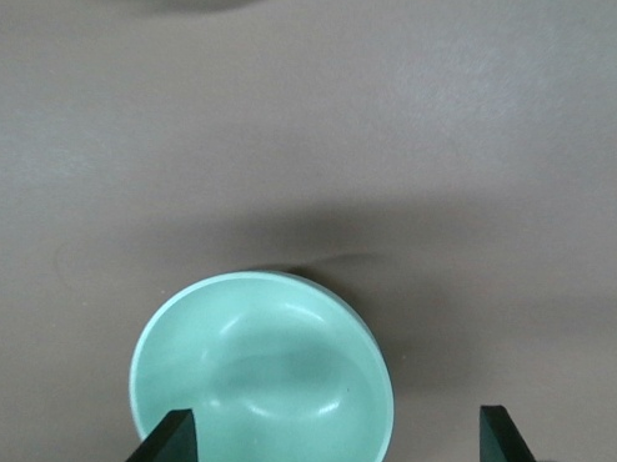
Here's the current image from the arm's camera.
Q: What's the along-axis gap between the gripper tips and the green bowl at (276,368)?
1: 7cm
2: 19cm
3: 29cm
4: 12cm
A: 4
Q: What lateral offset separates the green bowl from the gripper's fingertips?
1: 4cm right
2: 4cm left
A: 2
